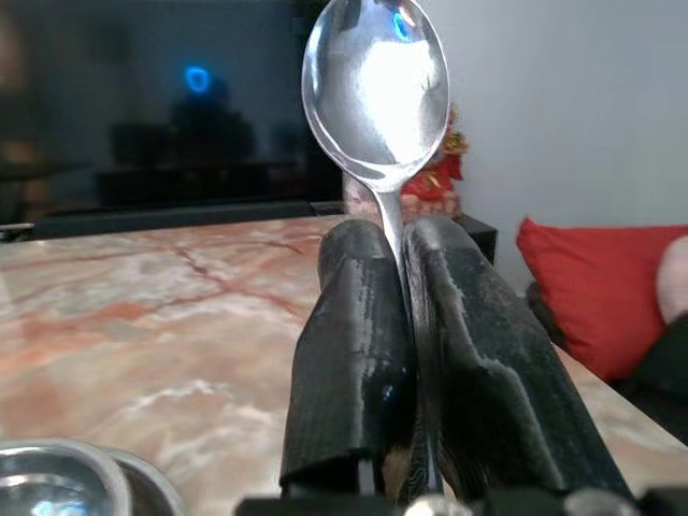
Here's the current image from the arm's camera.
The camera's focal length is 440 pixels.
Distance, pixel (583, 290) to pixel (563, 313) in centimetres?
5.8

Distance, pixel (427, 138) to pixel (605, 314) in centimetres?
85.8

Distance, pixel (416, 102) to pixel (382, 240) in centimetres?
4.6

